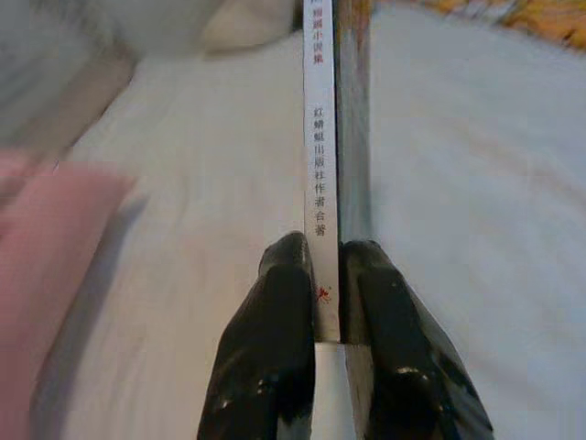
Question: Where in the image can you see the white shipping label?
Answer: I can't find the white shipping label in this picture.

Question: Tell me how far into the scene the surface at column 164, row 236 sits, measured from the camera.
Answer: 38.2 cm

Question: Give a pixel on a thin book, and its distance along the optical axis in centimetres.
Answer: column 334, row 137, 8.5 cm

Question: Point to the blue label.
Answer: This photo doesn't show any blue label.

